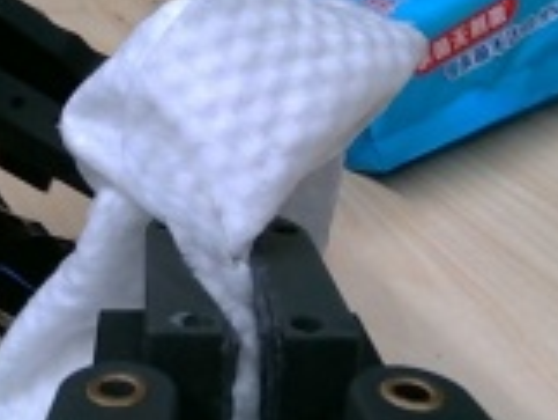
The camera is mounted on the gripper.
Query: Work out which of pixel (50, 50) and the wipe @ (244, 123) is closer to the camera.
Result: wipe @ (244, 123)
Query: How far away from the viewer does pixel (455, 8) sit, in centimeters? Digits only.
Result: 29.1
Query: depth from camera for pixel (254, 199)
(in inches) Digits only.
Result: 3.6
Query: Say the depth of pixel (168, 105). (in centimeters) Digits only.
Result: 9.1
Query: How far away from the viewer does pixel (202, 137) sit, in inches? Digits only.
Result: 3.6
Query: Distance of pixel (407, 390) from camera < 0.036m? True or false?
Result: false
